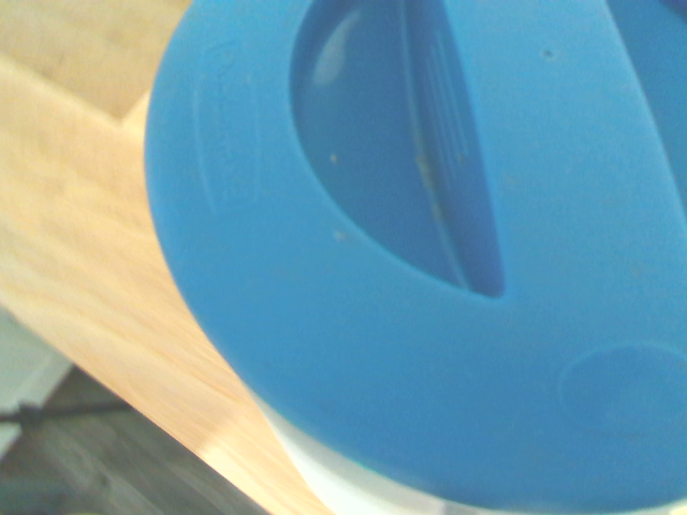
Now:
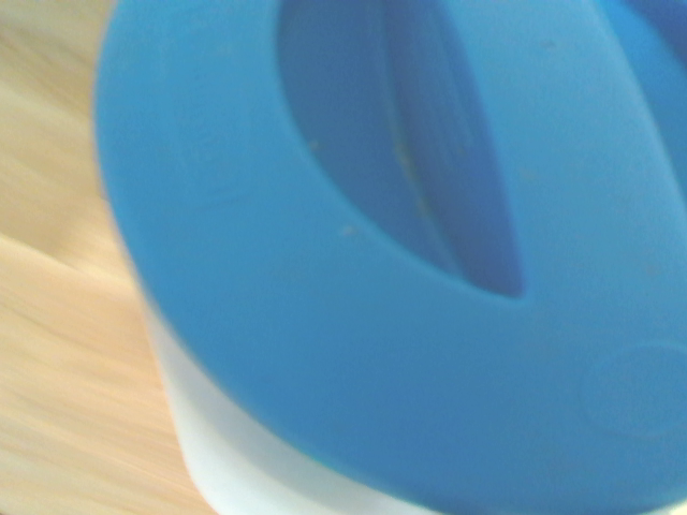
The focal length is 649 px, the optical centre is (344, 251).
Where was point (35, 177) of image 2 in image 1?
[84, 16]
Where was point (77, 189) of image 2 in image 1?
[116, 29]
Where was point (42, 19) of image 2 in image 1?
out of view
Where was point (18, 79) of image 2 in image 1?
out of view
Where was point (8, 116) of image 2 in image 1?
out of view
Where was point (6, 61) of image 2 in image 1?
out of view
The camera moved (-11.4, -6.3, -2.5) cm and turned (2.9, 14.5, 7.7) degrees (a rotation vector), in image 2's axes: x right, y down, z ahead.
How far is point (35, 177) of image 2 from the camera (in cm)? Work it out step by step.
Match in image 1: (84, 16)
Lens distortion: small
With the camera's turn undone = (84, 16) rotated by (-2.9, -14.5, -7.7) degrees = (-159, 73)
Shift in x = -159 - 35 = -194 px
Pixels from centre = -159 - 344 = -503 px
Depth = (focal length * move right - pixels from centre * move ahead) / shift = (649 * (-11.4) - (-503) * (-2.5)) / (-194) = (-7398.6 - 1257.5) / (-194) = -8656.1 / (-194) = 44.6 cm
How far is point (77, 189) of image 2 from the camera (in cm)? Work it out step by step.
Match in image 1: (116, 29)
Lens distortion: small
With the camera's turn undone = (116, 29) rotated by (-2.9, -14.5, -7.7) degrees = (-116, 85)
Shift in x = -116 - 77 = -193 px
Pixels from centre = -116 - 344 = -460 px
Depth = (focal length * move right - pixels from centre * move ahead) / shift = (649 * (-11.4) - (-460) * (-2.5)) / (-193) = (-7398.6 - 1150) / (-193) = -8548.6 / (-193) = 44.3 cm
